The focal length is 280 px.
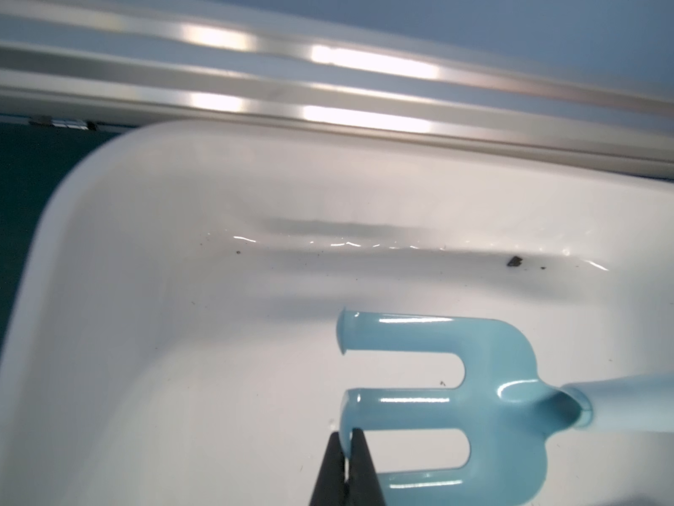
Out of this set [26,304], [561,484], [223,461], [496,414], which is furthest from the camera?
[561,484]

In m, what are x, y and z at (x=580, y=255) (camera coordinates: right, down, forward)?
(0.167, 0.002, 0.187)

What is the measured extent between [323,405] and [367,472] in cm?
8.6

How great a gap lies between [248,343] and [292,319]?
0.084 feet

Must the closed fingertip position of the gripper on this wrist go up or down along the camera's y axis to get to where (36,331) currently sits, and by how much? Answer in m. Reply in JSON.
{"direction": "up", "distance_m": 0.033}

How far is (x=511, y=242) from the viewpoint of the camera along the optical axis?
177 mm

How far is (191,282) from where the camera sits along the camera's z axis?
0.15 metres

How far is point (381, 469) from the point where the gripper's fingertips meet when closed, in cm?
8.5

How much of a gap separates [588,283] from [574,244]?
1.21 inches

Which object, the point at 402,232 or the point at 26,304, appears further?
the point at 402,232

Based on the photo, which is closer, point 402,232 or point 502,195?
point 502,195

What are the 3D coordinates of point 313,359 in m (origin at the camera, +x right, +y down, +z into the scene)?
(-0.012, 0.054, 0.153)

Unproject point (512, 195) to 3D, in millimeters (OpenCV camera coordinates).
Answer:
(90, -28, 143)

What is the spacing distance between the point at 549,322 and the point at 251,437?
191 mm

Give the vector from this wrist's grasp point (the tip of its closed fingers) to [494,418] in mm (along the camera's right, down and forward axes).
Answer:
(64, 12, 23)

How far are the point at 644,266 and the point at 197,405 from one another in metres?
0.29

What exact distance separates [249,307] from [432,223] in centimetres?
11.0

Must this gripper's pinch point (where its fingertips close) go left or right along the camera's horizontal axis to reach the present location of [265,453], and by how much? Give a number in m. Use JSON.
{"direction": "left", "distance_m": 0.040}

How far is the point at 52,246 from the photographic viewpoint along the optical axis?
89 mm

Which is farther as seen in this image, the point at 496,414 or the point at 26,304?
the point at 496,414

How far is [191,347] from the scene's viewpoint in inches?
5.71

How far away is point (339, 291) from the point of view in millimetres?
159

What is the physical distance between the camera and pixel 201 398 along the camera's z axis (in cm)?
14.3

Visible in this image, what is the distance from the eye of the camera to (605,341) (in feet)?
0.60

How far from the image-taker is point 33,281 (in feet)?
0.28

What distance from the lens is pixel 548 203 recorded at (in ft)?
0.48

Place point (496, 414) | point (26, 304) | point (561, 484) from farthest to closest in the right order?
point (561, 484) → point (496, 414) → point (26, 304)
